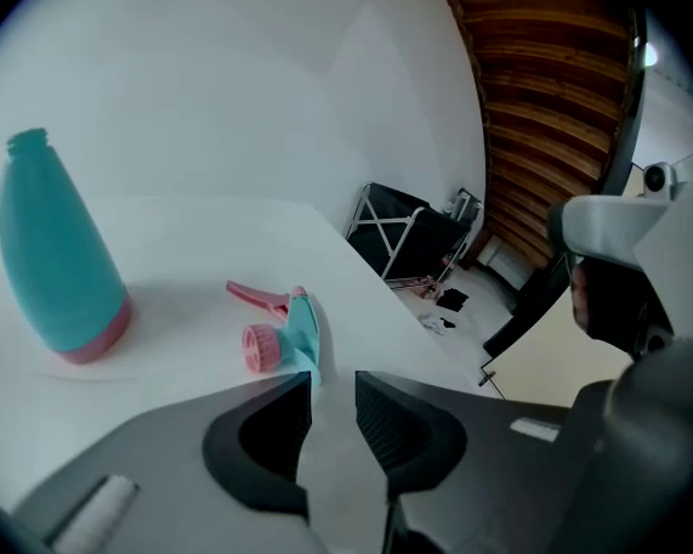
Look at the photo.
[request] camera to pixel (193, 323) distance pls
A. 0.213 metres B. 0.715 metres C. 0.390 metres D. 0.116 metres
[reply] D
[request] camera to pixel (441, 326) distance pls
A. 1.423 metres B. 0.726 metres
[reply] A
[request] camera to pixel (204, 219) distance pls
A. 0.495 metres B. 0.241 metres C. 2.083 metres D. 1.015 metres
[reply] B
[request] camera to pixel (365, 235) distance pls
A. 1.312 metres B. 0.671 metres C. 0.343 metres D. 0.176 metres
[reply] A
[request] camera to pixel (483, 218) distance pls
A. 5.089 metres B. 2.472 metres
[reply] B
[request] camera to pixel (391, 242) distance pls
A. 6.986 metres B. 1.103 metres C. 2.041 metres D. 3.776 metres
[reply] B
